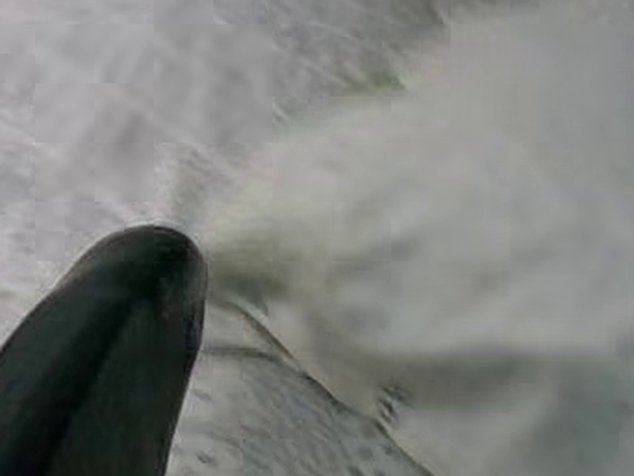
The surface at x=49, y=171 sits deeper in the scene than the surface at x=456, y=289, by 9.6 inches.
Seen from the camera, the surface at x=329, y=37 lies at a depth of 32.8 inches.
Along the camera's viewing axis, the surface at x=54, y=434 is 2.5 inches out.
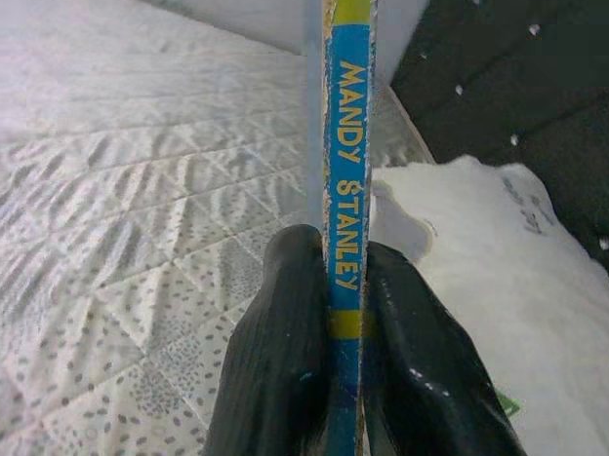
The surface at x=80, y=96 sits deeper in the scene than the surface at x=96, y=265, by 9.2 inches.
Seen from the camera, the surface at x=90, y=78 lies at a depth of 29.0 inches.
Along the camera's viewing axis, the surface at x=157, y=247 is 19.6 inches out.
